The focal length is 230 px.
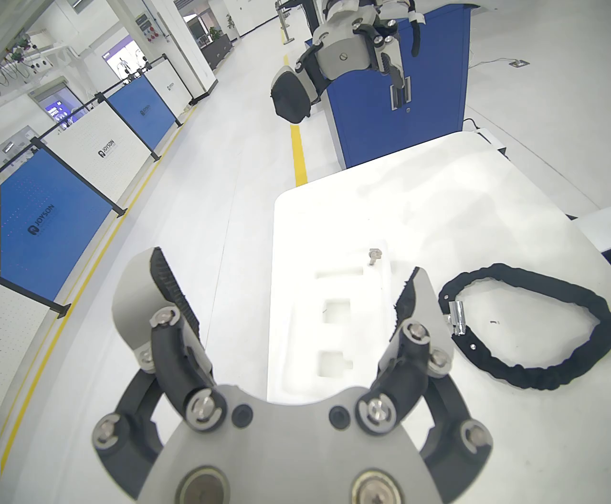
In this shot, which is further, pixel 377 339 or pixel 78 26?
pixel 78 26

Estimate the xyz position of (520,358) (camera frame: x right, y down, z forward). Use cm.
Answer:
(32.0, 14.4, 29.6)

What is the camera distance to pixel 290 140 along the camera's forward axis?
2.31 metres

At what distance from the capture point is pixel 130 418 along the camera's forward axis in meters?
0.07

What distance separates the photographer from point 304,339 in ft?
1.34

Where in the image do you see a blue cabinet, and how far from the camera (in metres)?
[419, 95], 1.007 metres

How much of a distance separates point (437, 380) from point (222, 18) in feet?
28.33

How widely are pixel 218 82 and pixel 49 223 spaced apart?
17.386ft

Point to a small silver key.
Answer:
[374,255]

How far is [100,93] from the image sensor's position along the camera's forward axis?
3.03 meters

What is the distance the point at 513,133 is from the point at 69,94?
23.314 ft

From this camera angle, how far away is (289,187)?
1.86 metres

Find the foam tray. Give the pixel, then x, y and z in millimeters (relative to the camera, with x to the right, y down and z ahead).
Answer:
(295, 296), at (6, 84, 472)

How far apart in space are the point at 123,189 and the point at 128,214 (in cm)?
51.9

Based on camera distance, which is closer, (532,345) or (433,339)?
(433,339)

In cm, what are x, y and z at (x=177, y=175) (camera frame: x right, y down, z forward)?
(-153.4, -107.3, 299.6)

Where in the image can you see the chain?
(548,380)

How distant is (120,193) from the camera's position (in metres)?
3.04

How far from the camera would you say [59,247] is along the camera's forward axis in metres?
2.28

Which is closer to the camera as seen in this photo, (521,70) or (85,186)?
(521,70)

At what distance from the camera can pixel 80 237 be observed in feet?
8.16
